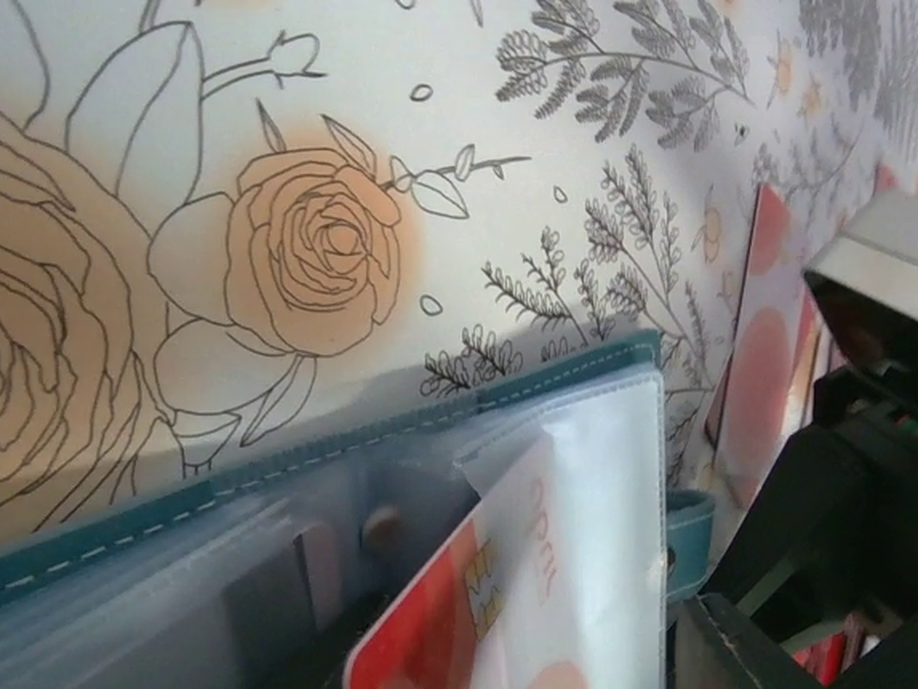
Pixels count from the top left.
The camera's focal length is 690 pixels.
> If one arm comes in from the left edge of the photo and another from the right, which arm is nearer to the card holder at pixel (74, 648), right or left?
left
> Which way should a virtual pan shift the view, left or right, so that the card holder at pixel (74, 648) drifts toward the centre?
left
